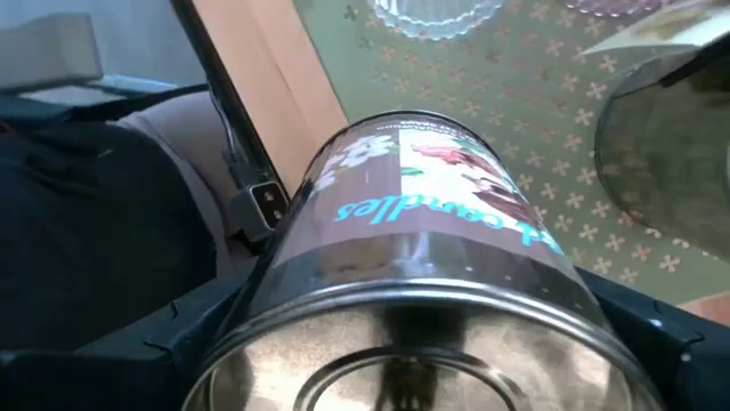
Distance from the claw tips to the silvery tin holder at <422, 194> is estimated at 3.9 centimeters.
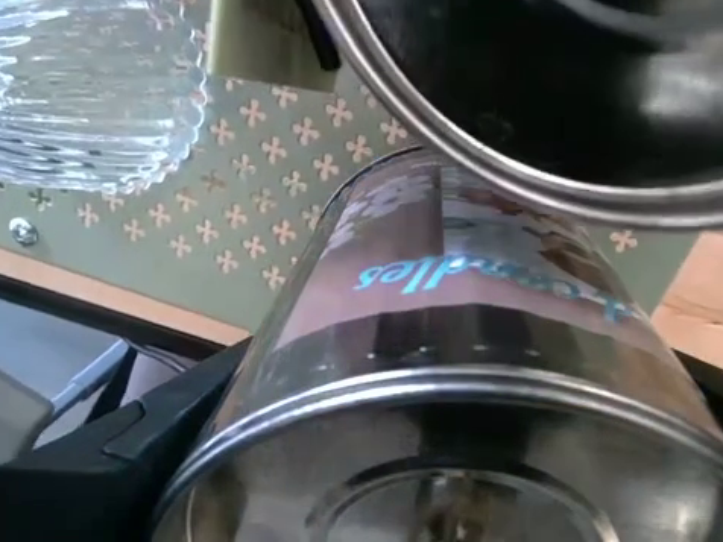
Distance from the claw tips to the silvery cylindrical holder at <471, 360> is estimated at 5.3 centimeters.
